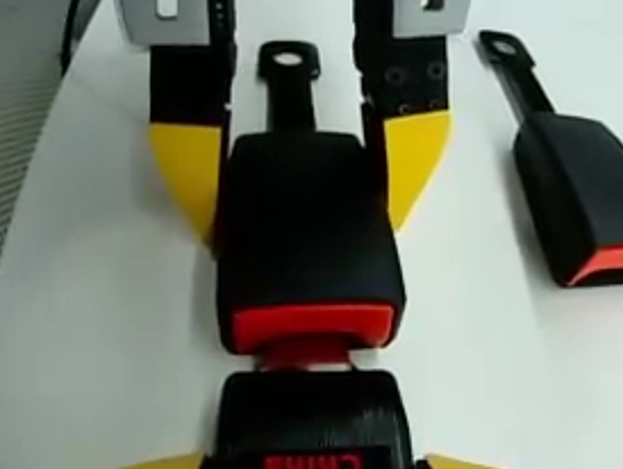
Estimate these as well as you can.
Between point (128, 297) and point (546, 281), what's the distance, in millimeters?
~155 mm
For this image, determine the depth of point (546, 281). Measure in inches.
~6.8 in
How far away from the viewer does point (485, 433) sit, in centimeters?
~14.0 cm
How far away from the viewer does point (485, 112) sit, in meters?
~0.219 m
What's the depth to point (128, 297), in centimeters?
~15.6 cm
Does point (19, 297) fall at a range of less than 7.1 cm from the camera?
No
